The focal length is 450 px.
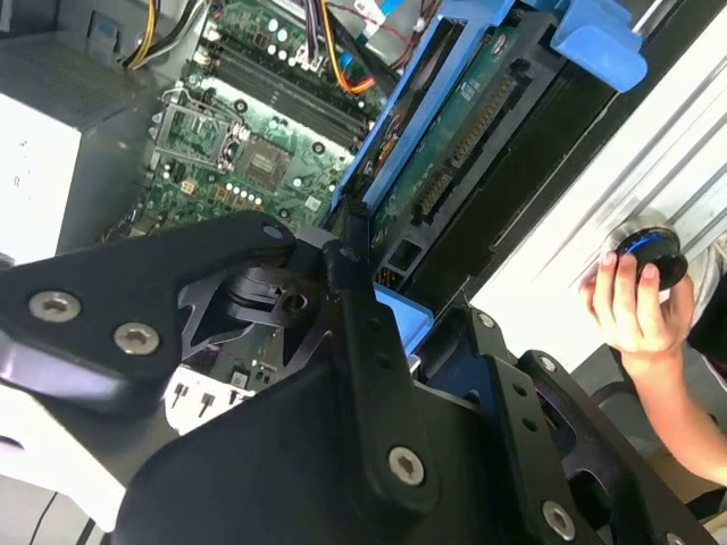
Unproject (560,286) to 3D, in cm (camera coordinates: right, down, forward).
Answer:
(22.4, 1.8, 50.5)

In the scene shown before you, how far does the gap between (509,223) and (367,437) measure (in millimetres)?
77

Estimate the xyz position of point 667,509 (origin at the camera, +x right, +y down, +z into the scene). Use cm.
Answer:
(5.7, 4.5, 8.3)

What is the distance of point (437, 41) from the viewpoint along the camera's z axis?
164 mm

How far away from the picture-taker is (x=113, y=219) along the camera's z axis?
1.296 feet

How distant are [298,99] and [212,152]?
0.303 feet

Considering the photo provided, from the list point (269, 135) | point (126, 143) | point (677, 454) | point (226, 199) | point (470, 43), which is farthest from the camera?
point (677, 454)

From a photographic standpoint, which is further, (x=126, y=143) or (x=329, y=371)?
(x=126, y=143)

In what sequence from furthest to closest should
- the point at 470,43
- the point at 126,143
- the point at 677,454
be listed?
the point at 677,454
the point at 126,143
the point at 470,43

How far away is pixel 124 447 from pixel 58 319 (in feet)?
0.066

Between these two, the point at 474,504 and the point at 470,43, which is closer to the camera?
the point at 474,504

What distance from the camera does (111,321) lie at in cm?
6.7

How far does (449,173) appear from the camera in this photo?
0.117 meters

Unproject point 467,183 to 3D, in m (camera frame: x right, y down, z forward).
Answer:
(0.027, -0.023, 0.117)

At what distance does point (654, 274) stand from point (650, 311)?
36mm

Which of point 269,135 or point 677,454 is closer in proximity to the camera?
point 269,135

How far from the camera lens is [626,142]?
41.6 centimetres

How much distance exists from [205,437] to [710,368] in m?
1.189

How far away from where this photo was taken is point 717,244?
2.267 feet

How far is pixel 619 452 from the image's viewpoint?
9.4cm

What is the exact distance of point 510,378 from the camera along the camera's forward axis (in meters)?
0.096

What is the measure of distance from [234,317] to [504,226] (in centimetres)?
7.3

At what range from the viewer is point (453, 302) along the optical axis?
0.429 feet
